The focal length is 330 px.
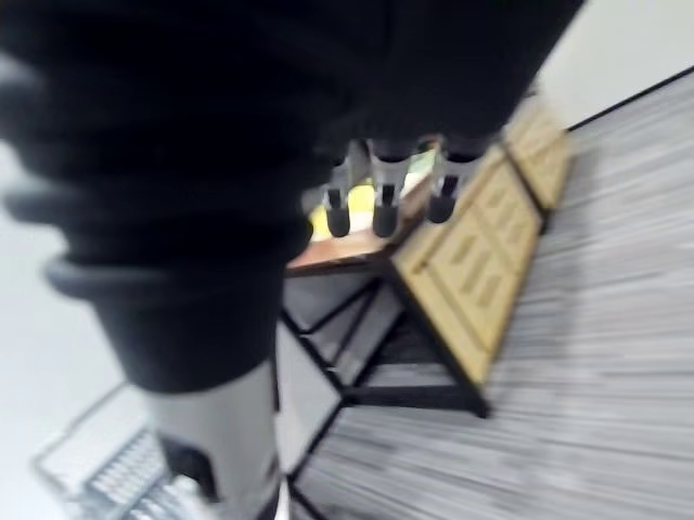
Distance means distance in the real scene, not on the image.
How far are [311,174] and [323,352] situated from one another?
1.151m

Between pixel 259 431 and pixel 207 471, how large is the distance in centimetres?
1.4

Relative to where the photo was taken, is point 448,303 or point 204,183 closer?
point 204,183

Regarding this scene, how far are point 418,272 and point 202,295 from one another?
0.760 meters

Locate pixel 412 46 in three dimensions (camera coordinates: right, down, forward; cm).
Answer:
(1.3, -3.9, 5.6)

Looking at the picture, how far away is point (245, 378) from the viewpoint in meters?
0.073

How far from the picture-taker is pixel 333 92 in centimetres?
5.5

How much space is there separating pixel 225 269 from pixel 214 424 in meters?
0.038

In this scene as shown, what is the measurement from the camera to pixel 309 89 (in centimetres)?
5.2

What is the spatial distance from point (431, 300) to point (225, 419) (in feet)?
2.499

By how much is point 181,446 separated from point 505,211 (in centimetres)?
116.9

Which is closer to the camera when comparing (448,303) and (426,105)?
(426,105)

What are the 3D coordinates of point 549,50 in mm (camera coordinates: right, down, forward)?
(42, -45, 65)

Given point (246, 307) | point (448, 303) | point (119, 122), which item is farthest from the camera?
point (448, 303)

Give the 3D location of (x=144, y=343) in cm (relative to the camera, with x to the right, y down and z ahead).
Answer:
(-3.6, 1.3, 6.2)

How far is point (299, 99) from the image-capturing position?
5.2 centimetres

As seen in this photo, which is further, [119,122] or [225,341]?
[225,341]

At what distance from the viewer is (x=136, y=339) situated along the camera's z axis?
0.061m

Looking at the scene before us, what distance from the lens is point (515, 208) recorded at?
3.594 feet

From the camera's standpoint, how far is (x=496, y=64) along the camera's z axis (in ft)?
0.197

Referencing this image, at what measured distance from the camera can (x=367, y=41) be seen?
5.3 cm

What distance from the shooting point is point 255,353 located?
7.3 cm

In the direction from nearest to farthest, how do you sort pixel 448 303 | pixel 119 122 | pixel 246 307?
pixel 119 122
pixel 246 307
pixel 448 303
